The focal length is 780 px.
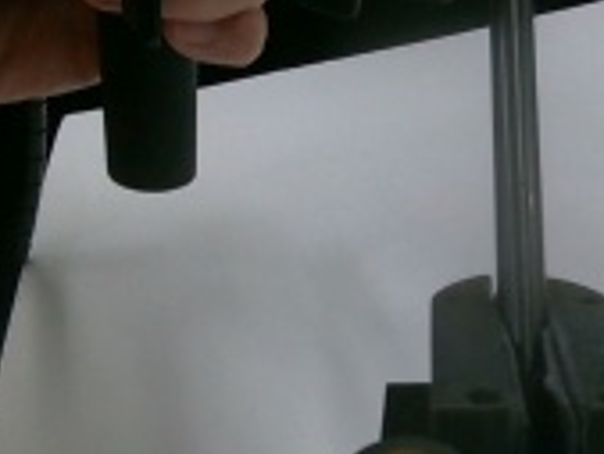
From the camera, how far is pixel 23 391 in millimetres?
282

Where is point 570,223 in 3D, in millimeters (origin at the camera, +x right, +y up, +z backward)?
(104, 2, -290)

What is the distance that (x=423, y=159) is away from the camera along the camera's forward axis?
361 millimetres

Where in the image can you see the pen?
(512, 98)

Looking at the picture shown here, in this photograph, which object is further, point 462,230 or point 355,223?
point 355,223

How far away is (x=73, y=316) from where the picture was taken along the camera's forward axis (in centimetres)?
31.4

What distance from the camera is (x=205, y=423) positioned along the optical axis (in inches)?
9.62

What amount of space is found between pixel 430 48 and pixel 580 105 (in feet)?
0.436

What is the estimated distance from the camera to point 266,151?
404 millimetres

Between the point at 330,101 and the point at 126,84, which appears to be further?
the point at 330,101

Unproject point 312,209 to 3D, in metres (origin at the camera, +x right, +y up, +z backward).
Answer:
(0.006, 0.007, -0.344)

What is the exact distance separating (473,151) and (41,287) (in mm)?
194

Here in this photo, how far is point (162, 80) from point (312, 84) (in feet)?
0.806

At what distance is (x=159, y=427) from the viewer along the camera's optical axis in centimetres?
24.9

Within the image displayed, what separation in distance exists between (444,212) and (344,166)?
0.070 meters

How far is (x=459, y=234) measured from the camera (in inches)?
11.87

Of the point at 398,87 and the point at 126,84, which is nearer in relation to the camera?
the point at 126,84

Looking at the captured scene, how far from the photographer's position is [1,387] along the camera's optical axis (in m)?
0.287
